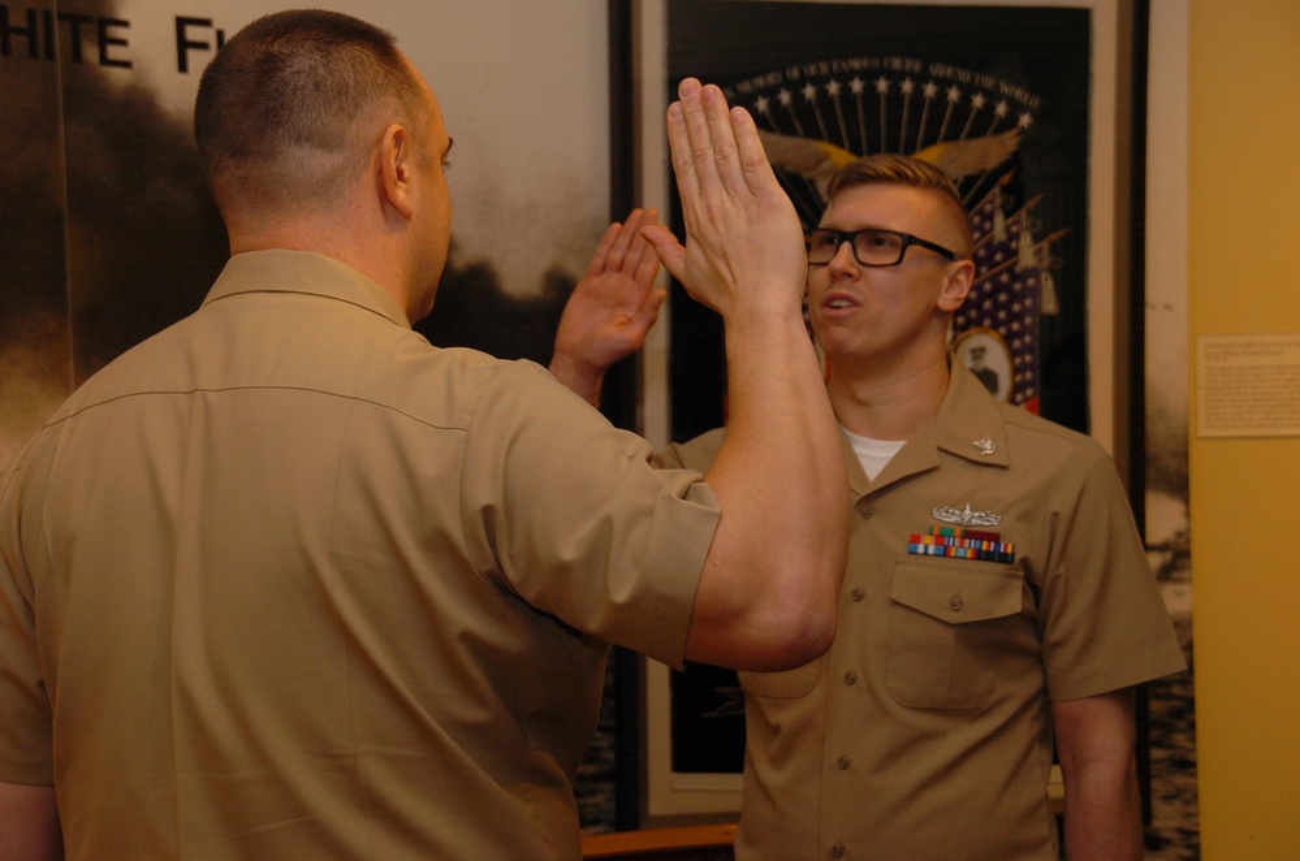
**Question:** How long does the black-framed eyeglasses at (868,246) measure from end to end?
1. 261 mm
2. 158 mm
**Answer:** 2

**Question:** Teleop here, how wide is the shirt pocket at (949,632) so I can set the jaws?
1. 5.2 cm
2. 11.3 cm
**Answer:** 2

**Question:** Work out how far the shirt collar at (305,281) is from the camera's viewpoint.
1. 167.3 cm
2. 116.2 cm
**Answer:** 2

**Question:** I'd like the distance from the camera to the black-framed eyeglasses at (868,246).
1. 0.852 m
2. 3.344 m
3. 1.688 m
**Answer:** 3

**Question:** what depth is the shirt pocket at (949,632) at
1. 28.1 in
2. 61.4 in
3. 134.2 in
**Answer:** 2

